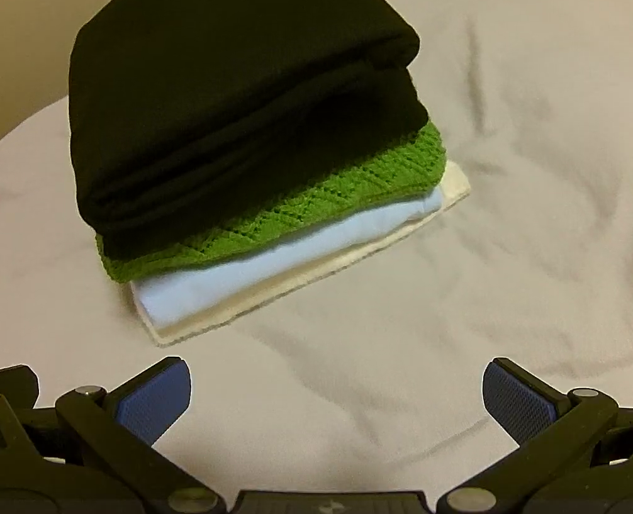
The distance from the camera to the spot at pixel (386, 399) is 35 centimeters.
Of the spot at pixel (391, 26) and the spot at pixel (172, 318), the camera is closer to the spot at pixel (391, 26).
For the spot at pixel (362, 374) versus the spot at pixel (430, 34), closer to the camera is the spot at pixel (362, 374).
